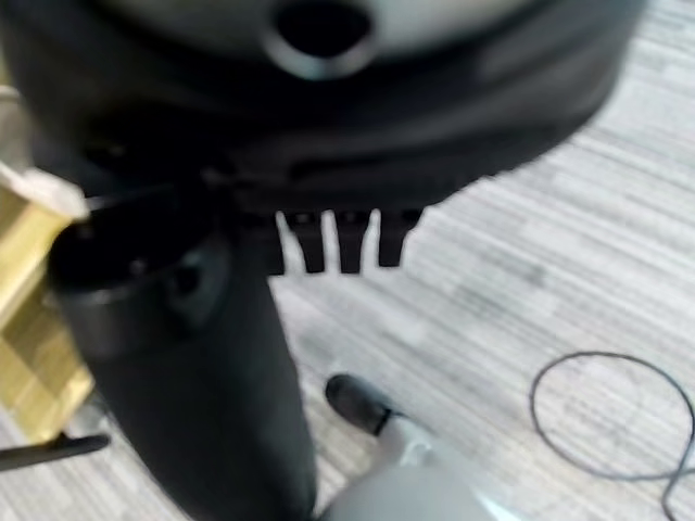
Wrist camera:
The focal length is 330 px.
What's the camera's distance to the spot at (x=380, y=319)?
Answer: 540 millimetres.
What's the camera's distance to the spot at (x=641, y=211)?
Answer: 510 millimetres.
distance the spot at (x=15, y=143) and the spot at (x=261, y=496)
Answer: 496 millimetres.
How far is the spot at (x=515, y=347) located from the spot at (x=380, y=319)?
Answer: 205 millimetres.
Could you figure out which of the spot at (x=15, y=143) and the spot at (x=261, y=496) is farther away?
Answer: The spot at (x=15, y=143).
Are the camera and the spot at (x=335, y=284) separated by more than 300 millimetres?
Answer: Yes.
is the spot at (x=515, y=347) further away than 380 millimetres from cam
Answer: Yes.
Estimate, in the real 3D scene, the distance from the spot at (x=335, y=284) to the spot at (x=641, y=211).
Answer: 498 millimetres.
